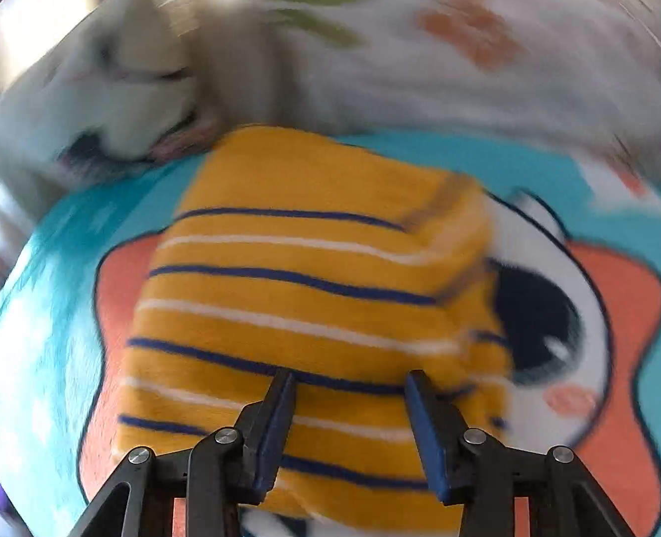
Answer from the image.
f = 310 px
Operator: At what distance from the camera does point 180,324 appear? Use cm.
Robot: 12.4 cm
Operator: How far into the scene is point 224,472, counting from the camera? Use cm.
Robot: 5.9 cm
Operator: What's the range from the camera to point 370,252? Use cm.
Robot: 13.0 cm
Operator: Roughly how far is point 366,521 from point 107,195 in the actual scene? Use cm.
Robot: 48.5 cm
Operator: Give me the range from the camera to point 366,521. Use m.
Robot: 0.084 m
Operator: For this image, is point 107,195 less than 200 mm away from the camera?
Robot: no
